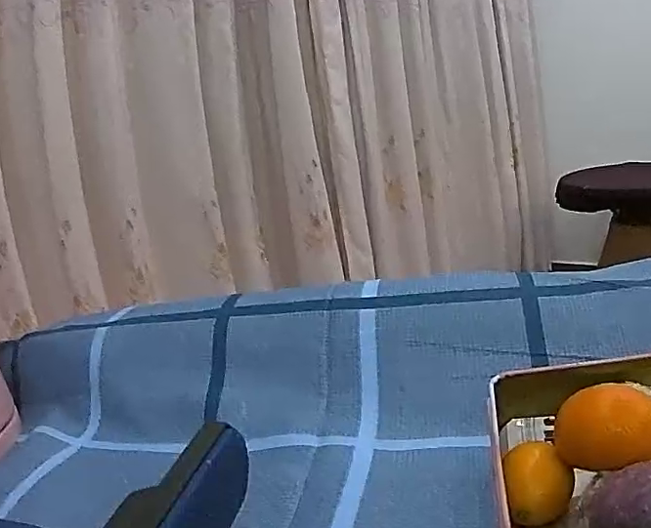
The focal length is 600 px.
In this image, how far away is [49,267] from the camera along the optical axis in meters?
1.057

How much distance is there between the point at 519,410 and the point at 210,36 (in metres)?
1.217

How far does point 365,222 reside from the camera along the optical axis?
5.360ft

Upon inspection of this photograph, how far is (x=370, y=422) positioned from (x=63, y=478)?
201 millimetres

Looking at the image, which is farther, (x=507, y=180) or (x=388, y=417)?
(x=507, y=180)

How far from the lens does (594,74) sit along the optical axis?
230.3 cm

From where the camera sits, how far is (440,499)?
273 mm

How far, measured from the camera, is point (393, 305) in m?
0.390

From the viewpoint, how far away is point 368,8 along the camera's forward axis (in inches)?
65.06

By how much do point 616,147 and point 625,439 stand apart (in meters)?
2.478

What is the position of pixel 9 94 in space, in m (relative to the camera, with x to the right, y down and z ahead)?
(-0.603, -0.304, 0.978)

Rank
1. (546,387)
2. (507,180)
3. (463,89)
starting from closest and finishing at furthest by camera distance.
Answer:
(546,387)
(463,89)
(507,180)

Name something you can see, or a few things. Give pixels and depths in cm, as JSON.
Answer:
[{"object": "blue checked tabletop", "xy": [356, 375], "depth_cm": 37.2}]

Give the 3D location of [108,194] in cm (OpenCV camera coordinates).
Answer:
(-44.1, -13.6, 115.4)

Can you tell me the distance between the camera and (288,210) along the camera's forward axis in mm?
1470

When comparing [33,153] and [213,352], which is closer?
[213,352]

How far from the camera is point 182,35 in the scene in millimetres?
1213

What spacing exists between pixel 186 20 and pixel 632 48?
1879 millimetres
